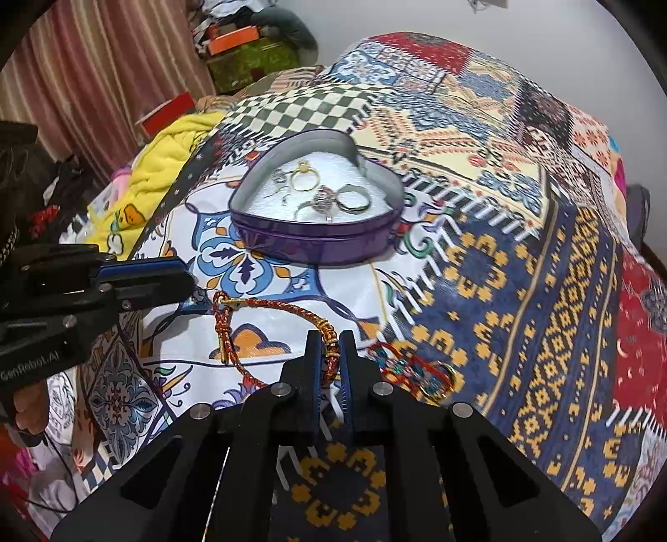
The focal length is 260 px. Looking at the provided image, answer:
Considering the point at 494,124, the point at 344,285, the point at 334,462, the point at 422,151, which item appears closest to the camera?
the point at 334,462

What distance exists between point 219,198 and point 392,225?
13.3cm

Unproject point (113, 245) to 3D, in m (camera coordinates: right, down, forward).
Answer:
(-0.365, -0.051, 0.330)

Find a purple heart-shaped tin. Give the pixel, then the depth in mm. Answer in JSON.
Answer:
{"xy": [313, 246], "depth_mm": 135}

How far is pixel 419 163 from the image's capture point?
0.161 meters

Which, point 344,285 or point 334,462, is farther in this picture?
point 344,285

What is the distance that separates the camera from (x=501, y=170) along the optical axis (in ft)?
0.494

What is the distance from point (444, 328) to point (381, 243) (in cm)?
5.8

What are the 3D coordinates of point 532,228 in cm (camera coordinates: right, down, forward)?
(13.2, -3.0, 12.3)

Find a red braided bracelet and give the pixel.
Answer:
(284, 307)

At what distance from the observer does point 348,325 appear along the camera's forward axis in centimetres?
12.6

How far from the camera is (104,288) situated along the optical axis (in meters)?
0.082

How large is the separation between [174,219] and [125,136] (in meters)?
1.646

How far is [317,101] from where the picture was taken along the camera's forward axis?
216 mm

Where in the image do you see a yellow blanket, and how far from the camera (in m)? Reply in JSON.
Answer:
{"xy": [166, 154], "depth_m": 0.375}

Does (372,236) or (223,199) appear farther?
(223,199)

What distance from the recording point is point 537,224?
0.399 ft

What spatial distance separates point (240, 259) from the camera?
0.154 meters

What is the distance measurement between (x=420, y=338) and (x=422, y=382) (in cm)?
2.2

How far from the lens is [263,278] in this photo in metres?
0.144
